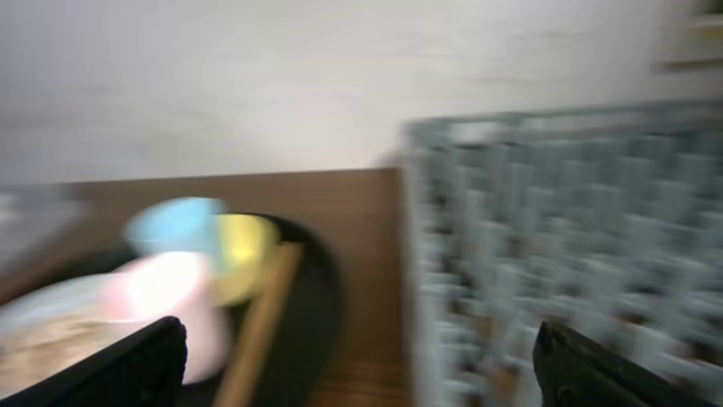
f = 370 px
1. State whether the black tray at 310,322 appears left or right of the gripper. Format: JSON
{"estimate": "left"}
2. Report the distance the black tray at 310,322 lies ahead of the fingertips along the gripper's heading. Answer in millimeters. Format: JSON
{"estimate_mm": 184}
